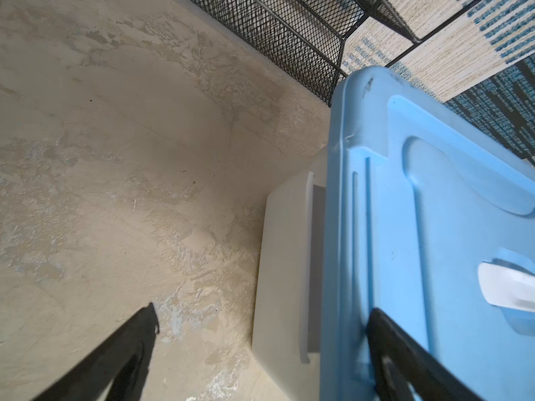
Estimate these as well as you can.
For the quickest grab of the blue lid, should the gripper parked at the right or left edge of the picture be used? right
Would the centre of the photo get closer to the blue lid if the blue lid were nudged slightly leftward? yes
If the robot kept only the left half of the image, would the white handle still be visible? no
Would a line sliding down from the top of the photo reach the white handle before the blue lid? no
